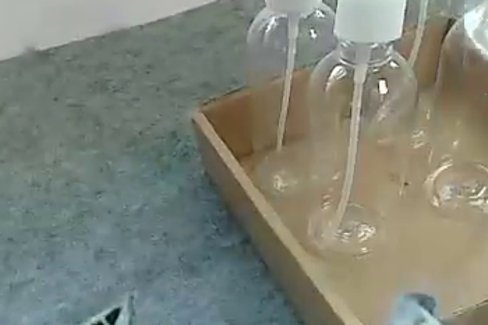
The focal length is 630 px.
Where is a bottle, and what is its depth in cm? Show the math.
Pixel: (364, 91)
Edge pixels: (310, 80), (416, 81)
Span in pixels = sqrt((416 - 310)^2 + (81 - 80)^2) = 106 px
Real span ≈ 3.8 cm
Depth = focal length * real span / span in pixels = 630 * 3.8 / 106 = 22.6 cm
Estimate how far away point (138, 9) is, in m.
0.449
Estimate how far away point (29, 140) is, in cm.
39.0
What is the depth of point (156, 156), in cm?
35.8
